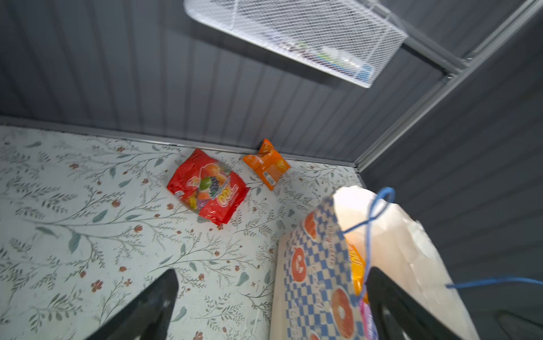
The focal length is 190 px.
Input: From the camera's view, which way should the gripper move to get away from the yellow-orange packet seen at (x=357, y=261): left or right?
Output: Left
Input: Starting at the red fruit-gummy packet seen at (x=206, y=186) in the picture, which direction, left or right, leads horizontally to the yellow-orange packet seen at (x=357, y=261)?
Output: Right
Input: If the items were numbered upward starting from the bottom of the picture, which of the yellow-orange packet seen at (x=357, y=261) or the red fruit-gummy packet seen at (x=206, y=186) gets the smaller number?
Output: The yellow-orange packet
